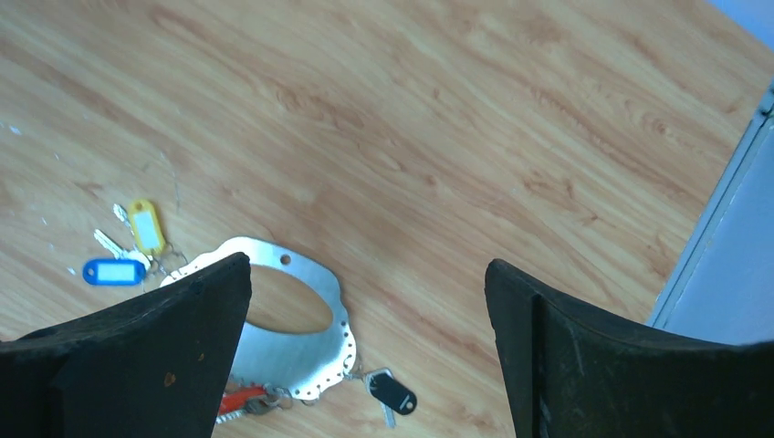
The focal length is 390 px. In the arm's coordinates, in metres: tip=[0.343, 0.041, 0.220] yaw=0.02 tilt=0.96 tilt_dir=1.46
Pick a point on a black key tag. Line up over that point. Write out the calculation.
Black key tag: at (388, 391)
Going straight down, the gripper lands at: (339, 253)
Offset right in the image ≈ 0.044 m
Offset up in the image ≈ -0.124 m
Image right, in the arm's axes = (cos(yaw), sin(yaw)) = (cos(0.02), sin(0.02)) = (1.000, 0.020)
Image up, in the arm's axes = (-sin(yaw), cos(yaw)) = (-0.020, 1.000)
Move = offset right * image right + offset up * image up = 0.044 * (1.000, 0.020) + (-0.124) * (-0.020, 1.000) = (0.046, -0.123) m
New position = tip + move = (0.343, 0.041) + (0.046, -0.123) = (0.389, -0.082) m
Distance to move = sqrt(0.046^2 + (-0.123)^2) = 0.131 m
Already lined up (within 0.02 m)? 0.131 >= 0.02, so no
